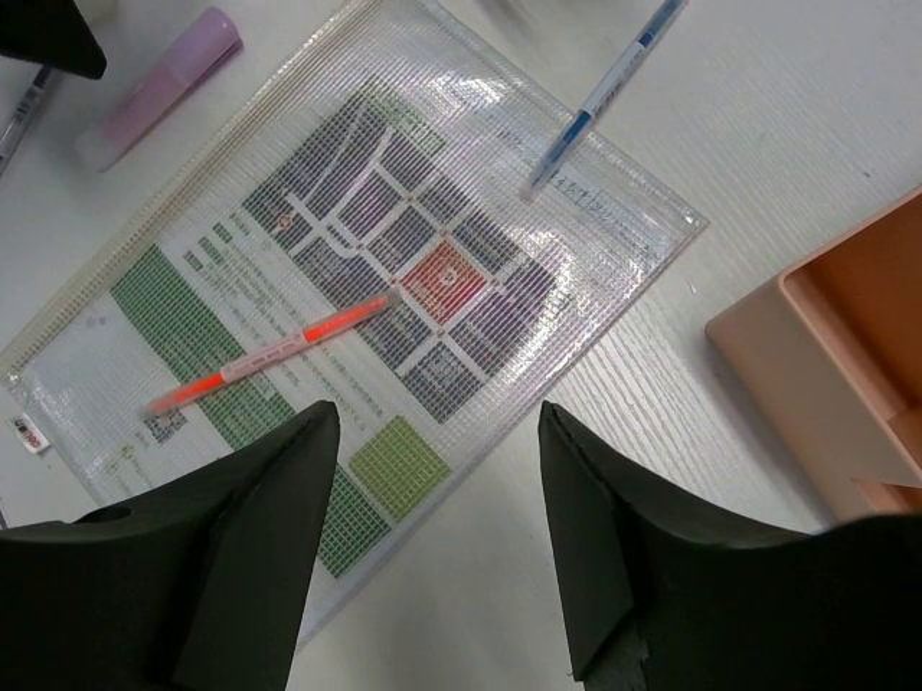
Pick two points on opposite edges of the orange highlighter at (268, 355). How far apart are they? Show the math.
True size ≈ 15.7 cm
Edge pixels: (140, 415), (399, 295)
Size in pixels = √((399 - 140)² + (415 - 295)²) = 285 px
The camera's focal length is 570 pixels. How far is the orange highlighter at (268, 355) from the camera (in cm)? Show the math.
Distance from the camera = focal length × true size / size in pixels = 570 × 15.7 / 285 = 31.4 cm
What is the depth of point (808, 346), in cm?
19.4
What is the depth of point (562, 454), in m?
0.120
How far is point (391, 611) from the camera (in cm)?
27.5
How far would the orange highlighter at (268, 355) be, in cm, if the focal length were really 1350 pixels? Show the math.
Distance from the camera = focal length × true size / size in pixels = 1350 × 15.7 / 285 = 74.4 cm
